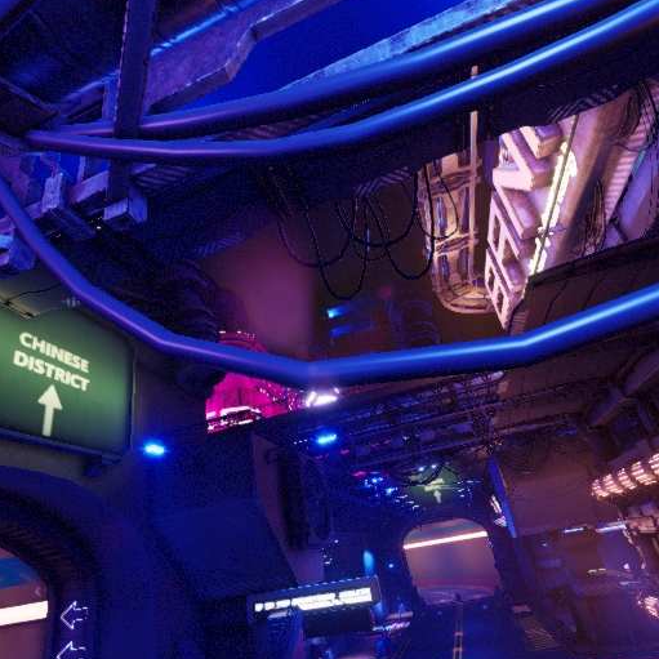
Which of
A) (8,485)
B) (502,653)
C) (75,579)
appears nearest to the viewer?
(8,485)

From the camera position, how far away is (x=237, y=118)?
8.27ft

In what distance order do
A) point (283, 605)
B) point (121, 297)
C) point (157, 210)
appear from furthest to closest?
point (121, 297), point (283, 605), point (157, 210)

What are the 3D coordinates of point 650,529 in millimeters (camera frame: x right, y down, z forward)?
(12723, 8027, 16528)

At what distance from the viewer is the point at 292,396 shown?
203 feet

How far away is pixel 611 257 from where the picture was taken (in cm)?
888

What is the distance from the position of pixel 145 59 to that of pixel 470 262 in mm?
27321

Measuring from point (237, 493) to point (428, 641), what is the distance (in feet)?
110

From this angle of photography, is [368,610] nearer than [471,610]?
Yes

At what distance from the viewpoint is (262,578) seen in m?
16.8

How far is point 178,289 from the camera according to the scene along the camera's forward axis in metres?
21.9

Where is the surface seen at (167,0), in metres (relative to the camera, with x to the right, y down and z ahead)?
(-0.91, -1.81, 2.40)

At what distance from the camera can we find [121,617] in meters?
15.2

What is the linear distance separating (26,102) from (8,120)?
206mm

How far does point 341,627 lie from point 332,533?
5.93 meters

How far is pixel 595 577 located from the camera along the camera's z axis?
29931 millimetres

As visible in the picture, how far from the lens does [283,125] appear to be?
2.94 metres

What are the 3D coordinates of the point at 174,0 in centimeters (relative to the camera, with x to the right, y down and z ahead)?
(-87, -182, 242)

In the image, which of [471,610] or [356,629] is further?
[471,610]

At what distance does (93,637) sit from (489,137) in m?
21.3

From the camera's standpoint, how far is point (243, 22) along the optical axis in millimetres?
3390

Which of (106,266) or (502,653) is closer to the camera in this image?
(106,266)

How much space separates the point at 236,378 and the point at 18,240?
164 ft
